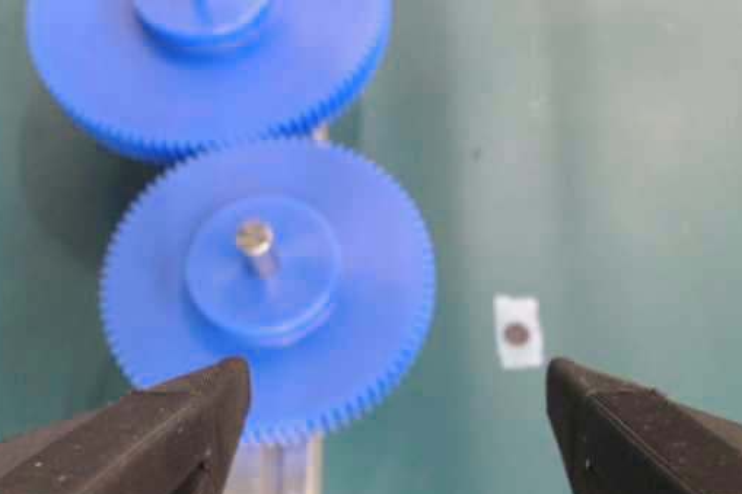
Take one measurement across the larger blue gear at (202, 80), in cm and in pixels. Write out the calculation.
True size ≈ 13.4 cm
Opposite edges: (43, 80), (368, 80)
Apparent size = 368 − 43 = 325 px
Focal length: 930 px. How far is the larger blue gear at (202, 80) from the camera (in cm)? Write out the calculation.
Depth = focal length × true size ÷ apparent size = 930 × 13.4 ÷ 325 = 38.3 cm
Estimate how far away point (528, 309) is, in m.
0.393
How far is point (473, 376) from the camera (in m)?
0.381
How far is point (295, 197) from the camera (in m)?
0.352
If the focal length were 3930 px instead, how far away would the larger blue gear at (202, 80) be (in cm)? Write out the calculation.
Depth = focal length × true size ÷ apparent size = 3930 × 13.4 ÷ 325 = 162.0 cm
